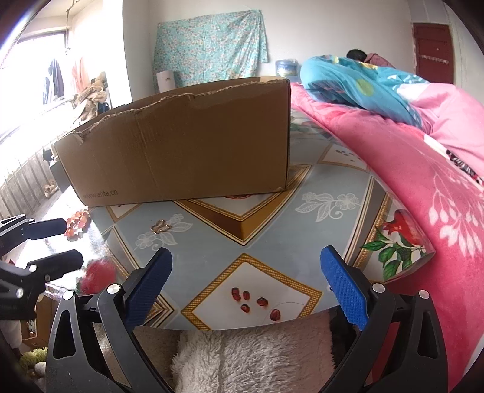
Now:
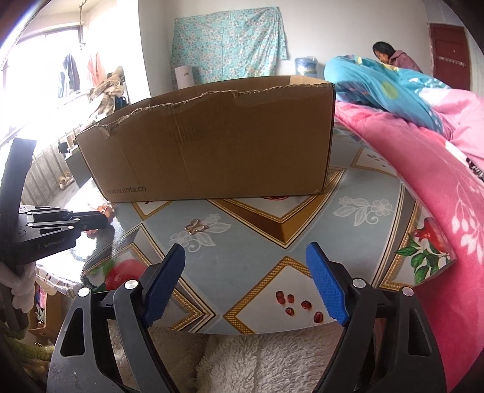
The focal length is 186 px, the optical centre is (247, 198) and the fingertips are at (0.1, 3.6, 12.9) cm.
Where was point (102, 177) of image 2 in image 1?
[78, 183]
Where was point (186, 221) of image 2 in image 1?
[153, 221]
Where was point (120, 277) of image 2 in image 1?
[92, 276]
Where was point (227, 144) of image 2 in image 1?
[186, 146]
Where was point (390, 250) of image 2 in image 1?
[354, 245]
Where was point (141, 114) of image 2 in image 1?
[109, 120]
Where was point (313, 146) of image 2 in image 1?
[270, 143]
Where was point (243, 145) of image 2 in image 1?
[201, 146]
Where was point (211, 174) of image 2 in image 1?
[174, 176]
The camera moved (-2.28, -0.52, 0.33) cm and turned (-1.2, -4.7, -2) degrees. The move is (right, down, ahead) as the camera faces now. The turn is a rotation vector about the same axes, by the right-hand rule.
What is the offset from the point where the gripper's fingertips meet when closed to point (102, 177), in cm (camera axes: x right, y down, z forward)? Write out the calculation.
Match in image 1: (78, 183)
Lens distortion: too large to triangulate
Depth ~ 19.0 cm
Right of the camera ~ -19.2 cm
Down from the camera ~ -2.8 cm
Offset = (right, down, depth) - fingertips = (-19.2, -2.8, 19.0) - (0.1, 3.6, 12.9) = (-19.3, -6.4, 6.1) cm
Between the fingers? no
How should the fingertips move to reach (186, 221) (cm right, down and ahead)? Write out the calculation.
Match in image 1: (153, 221)
Lens distortion: too large to triangulate
Depth ~ 17.9 cm
Right of the camera ~ -6.1 cm
Down from the camera ~ 2.2 cm
Offset = (right, down, depth) - fingertips = (-6.1, 2.2, 17.9) - (0.1, 3.6, 12.9) = (-6.2, -1.4, 5.0) cm
Between the fingers? no
